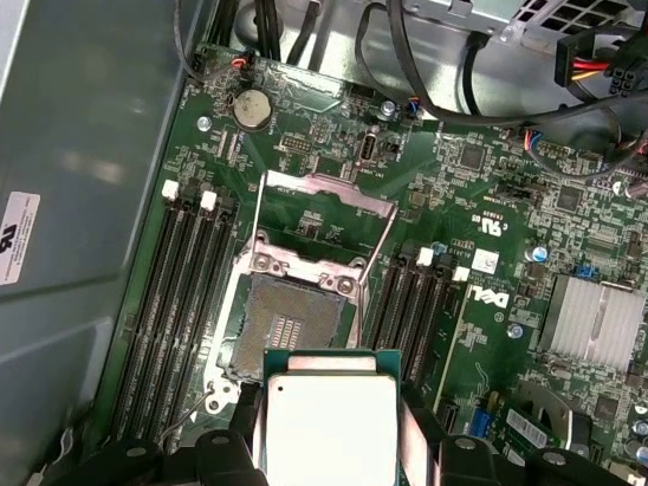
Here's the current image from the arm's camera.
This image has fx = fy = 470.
Query: Depth reading at the spot at pixel (41,361)? Tell me briefly.
Result: Close to 7.2 inches.
Query: What depth does the camera see the spot at pixel (533,135) at? Tell me briefly.
Result: Around 9.5 inches.
Query: Measured from the camera, is the spot at pixel (148,133) farther than the spot at pixel (125,17)?
Result: Yes
Query: Which of the two, the spot at pixel (27,243) or the spot at pixel (202,416), is further from the camera? Tell me briefly.
Result: The spot at pixel (202,416), I'd say.
Query: how far is the spot at pixel (41,361) from the spot at pixel (202,416) in real life
Tell me briefly.
Result: I'd say 3.8 inches.
Query: Less than 14 inches between the lens and the spot at pixel (1,478)?
Result: Yes
Query: Compute the norm of the vector from the spot at pixel (27,243) to the spot at pixel (148,133). Tell me briefly.
Result: approx 3.8 inches
